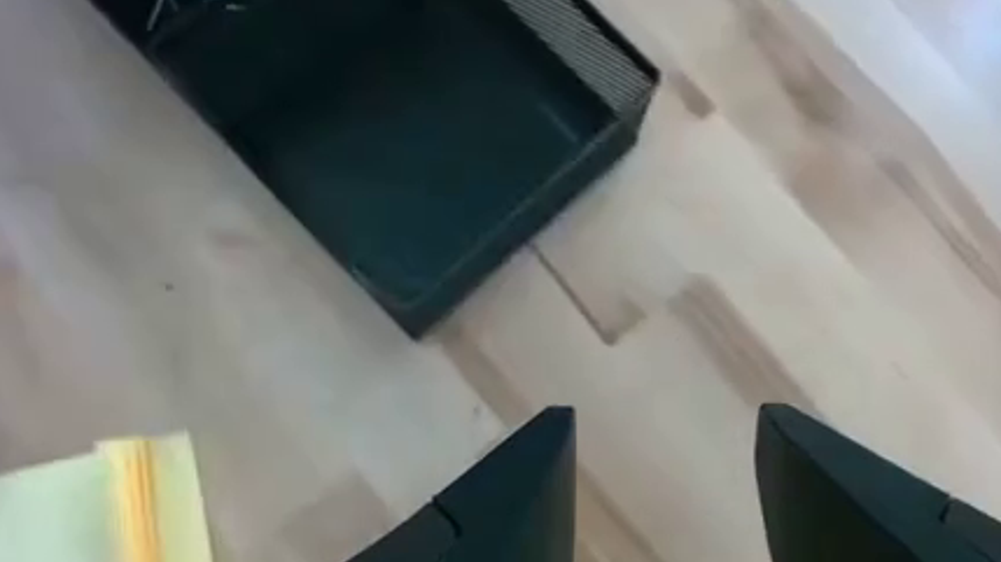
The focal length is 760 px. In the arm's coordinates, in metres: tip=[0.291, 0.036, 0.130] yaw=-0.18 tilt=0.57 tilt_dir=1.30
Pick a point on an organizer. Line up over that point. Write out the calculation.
Organizer: at (416, 145)
Spot straight below the gripper: (617, 464)
Gap right in the image ~ -0.070 m
Gap up in the image ~ 0.108 m
Image right, in the arm's axes = (cos(yaw), sin(yaw)) = (cos(-0.18), sin(-0.18)) = (0.984, -0.179)
Image up, in the arm's axes = (-sin(yaw), cos(yaw)) = (0.179, 0.984)
Move = gap right * image right + gap up * image up = -0.070 * (0.984, -0.179) + 0.108 * (0.179, 0.984) = (-0.050, 0.119) m
Goal = tip + move = (0.291, 0.036) + (-0.050, 0.119) = (0.241, 0.155) m
Distance to move = sqrt((-0.050)**2 + 0.119**2) = 0.129 m
Lined up already (within 0.02 m)? 0.129 >= 0.02, so no
